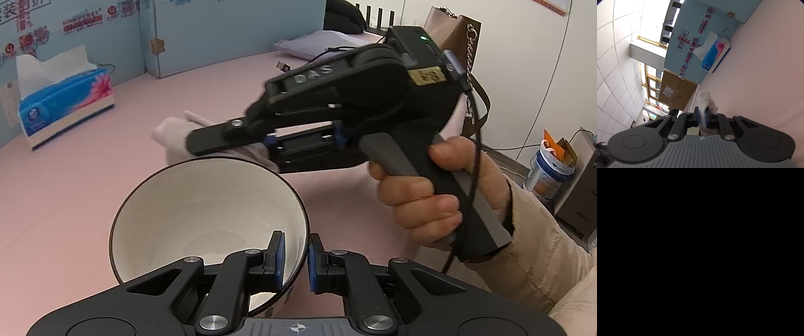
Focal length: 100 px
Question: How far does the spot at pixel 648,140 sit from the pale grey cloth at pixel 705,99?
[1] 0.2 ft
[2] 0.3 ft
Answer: [2] 0.3 ft

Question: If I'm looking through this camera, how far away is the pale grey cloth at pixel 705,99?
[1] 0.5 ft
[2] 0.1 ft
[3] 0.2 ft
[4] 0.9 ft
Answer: [1] 0.5 ft

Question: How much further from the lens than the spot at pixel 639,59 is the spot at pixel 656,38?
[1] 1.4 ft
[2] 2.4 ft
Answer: [1] 1.4 ft

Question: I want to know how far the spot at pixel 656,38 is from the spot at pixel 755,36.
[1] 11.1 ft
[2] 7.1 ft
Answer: [1] 11.1 ft

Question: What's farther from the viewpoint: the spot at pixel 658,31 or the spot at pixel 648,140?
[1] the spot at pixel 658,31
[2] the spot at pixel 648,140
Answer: [1] the spot at pixel 658,31

